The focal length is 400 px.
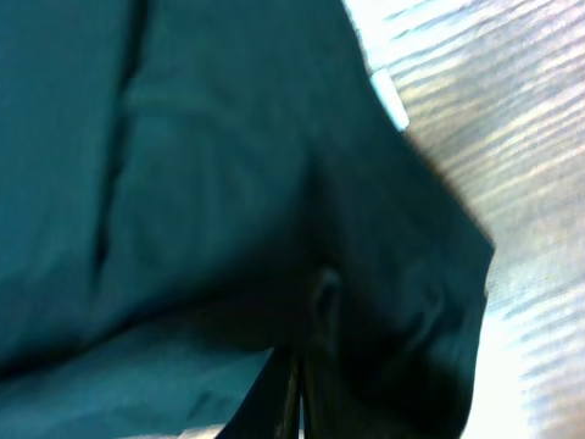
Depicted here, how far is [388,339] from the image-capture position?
199 millimetres

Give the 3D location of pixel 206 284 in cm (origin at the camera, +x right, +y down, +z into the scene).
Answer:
(-4.6, 3.5, 21.6)

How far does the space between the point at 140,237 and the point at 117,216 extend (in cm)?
1.6

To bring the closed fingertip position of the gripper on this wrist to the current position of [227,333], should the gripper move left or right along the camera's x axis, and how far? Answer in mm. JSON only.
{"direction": "left", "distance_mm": 37}

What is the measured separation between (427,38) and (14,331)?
0.922 ft

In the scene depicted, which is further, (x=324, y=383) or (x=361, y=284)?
(x=361, y=284)

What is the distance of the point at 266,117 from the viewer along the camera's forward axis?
180 mm

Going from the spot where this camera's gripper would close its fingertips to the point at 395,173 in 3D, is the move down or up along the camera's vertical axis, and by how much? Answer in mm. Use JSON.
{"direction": "up", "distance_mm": 55}

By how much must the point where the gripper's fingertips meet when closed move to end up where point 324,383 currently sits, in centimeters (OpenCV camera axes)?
(0.4, -0.5, -2.4)

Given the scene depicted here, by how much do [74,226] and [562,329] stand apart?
0.258 m

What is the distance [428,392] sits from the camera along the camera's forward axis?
208 mm

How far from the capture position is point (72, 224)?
21.5 centimetres

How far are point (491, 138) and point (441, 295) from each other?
77mm

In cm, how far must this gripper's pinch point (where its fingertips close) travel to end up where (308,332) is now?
11.6

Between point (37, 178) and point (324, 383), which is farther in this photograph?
point (37, 178)

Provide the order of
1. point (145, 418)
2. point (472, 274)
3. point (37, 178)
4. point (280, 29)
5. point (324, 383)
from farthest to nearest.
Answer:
point (145, 418)
point (37, 178)
point (472, 274)
point (280, 29)
point (324, 383)

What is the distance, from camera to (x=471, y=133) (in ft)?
0.559

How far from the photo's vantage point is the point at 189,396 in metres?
0.233

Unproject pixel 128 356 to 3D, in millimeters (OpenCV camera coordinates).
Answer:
(-94, 79, 228)

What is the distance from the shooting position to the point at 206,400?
234 millimetres

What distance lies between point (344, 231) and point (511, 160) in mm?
80

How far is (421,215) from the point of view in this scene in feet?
0.604

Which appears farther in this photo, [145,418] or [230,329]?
[145,418]

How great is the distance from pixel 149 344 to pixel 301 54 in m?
0.174

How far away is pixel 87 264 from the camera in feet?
0.723

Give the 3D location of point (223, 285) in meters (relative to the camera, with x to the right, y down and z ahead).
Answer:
(-0.037, 0.036, 0.215)

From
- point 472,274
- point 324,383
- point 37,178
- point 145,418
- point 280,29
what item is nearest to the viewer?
point 324,383
